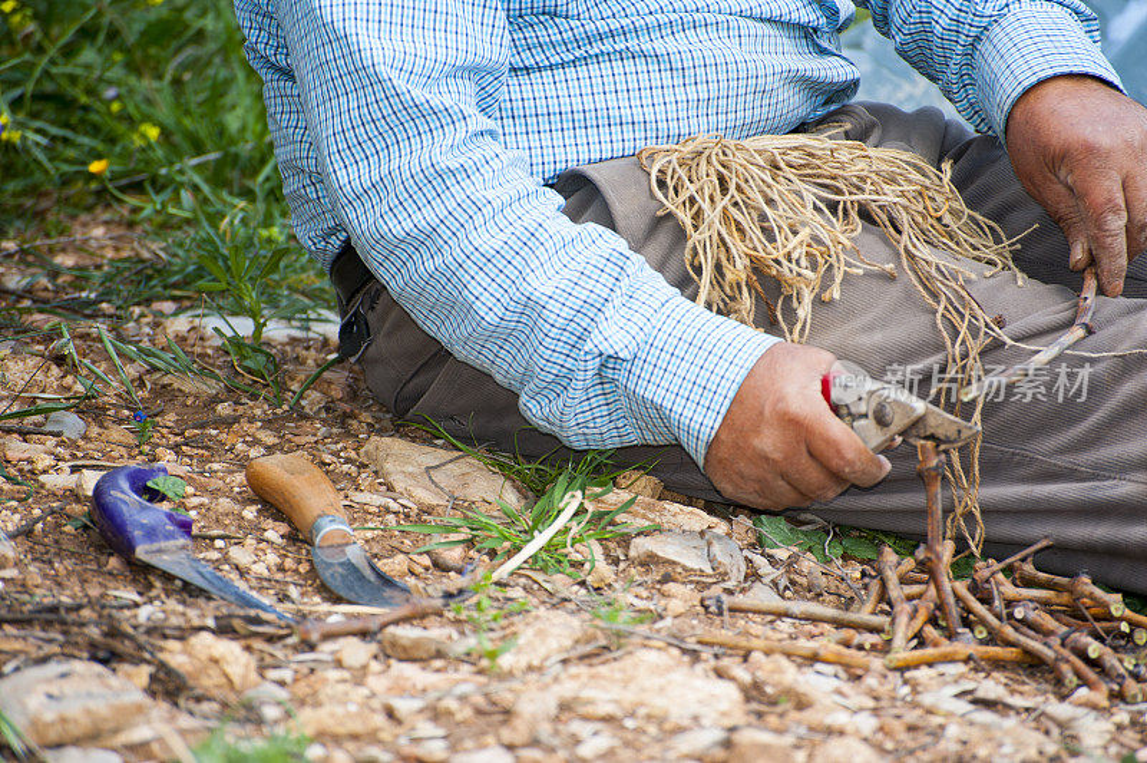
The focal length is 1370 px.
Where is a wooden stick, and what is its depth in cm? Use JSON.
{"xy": [936, 537], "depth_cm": 97.5}
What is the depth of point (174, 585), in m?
0.925
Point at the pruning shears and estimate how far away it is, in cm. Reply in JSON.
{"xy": [889, 412], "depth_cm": 94.0}
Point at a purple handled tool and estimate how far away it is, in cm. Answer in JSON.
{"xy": [158, 534], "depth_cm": 94.2}
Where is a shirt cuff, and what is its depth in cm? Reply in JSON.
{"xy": [688, 375], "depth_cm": 98.3}
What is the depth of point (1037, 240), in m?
1.219
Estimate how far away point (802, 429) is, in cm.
95.0
